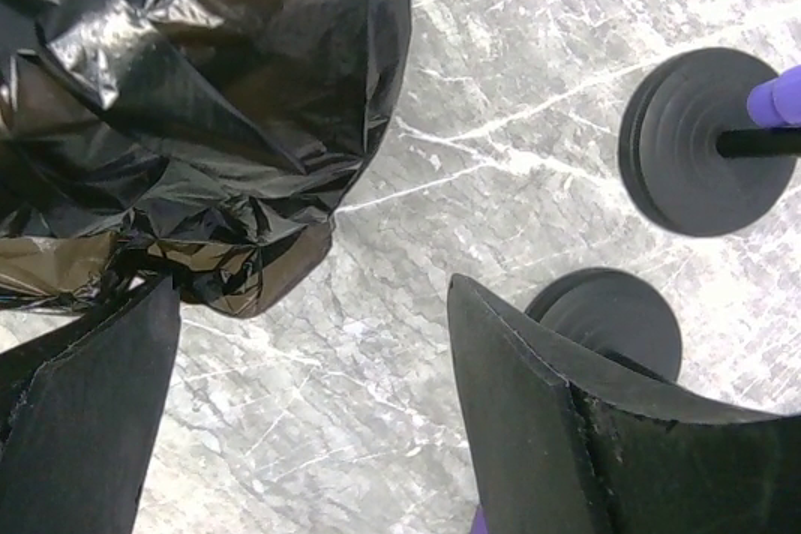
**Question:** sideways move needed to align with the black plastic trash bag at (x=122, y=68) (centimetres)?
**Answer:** 2 centimetres to the left.

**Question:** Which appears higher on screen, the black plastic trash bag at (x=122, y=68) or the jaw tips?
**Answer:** The black plastic trash bag at (x=122, y=68).

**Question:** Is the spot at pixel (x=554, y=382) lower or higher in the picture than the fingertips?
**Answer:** Lower.

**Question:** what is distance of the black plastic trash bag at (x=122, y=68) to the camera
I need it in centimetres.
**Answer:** 8 centimetres.

